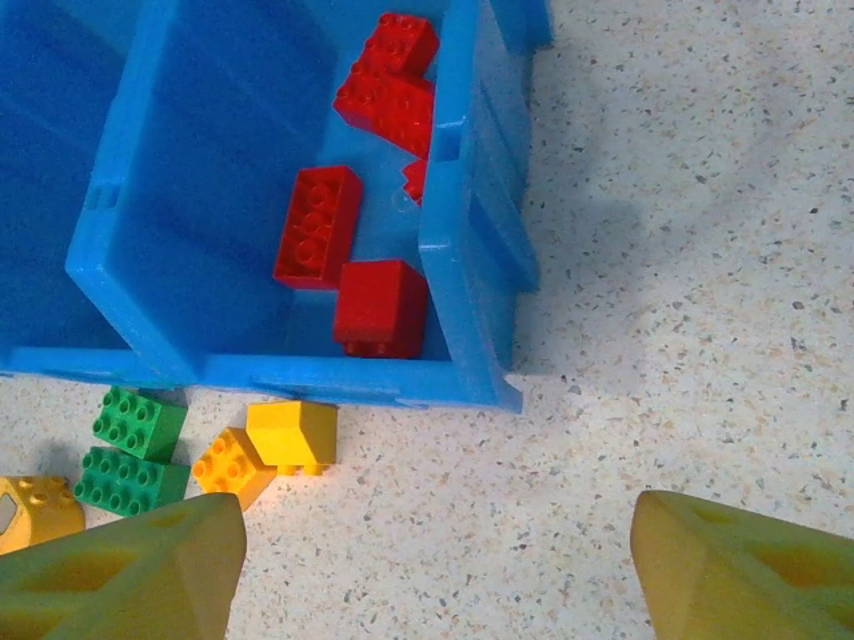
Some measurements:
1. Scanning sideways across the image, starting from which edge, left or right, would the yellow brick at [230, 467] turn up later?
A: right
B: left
A
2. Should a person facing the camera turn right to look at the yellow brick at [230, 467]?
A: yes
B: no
A
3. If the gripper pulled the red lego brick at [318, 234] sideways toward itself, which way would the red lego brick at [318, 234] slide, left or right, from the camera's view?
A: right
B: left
A
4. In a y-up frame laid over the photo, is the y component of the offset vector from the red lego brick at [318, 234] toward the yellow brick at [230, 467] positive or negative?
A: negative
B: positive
A
